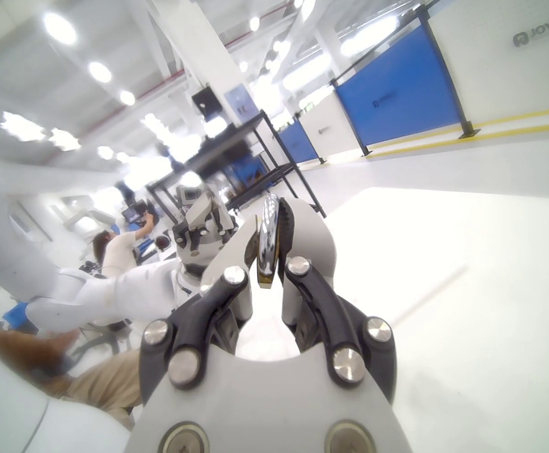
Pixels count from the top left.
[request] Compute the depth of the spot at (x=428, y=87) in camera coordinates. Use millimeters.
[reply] approximately 1856 mm
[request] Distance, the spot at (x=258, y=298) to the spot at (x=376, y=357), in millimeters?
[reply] approximately 532 mm
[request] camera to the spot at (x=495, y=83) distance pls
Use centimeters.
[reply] approximately 144 cm
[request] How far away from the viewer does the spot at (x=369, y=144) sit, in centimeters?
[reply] approximately 285 cm
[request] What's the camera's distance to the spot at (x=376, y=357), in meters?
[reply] approximately 0.07 m
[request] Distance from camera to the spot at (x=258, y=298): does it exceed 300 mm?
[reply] yes
